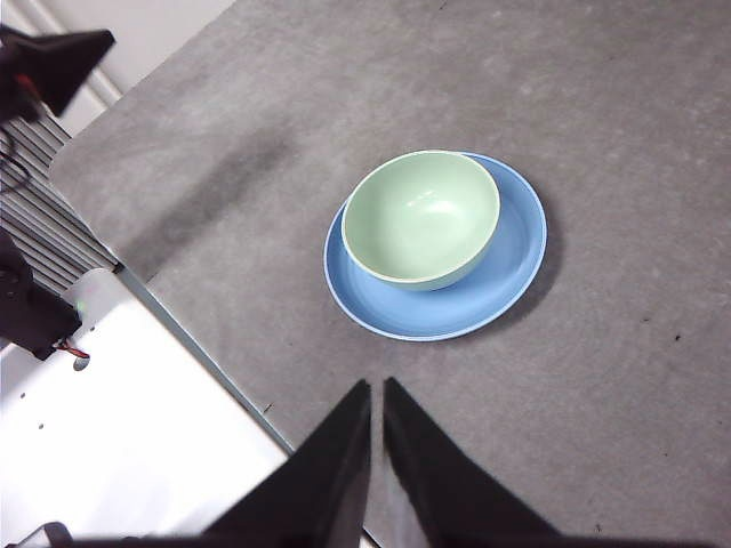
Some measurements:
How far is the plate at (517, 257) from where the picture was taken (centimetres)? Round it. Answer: Approximately 44 centimetres.
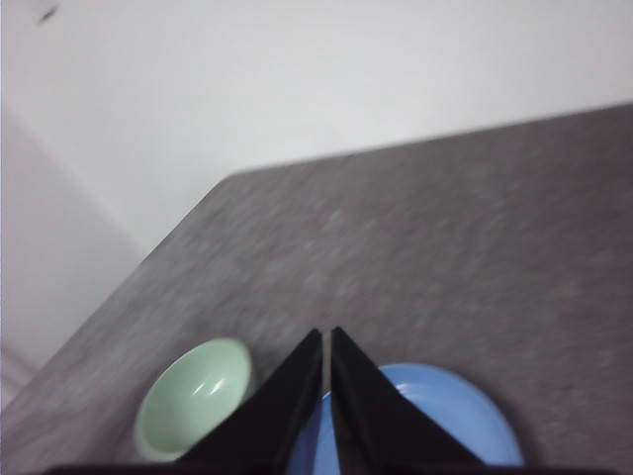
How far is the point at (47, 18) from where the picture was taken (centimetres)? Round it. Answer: Approximately 95 centimetres.
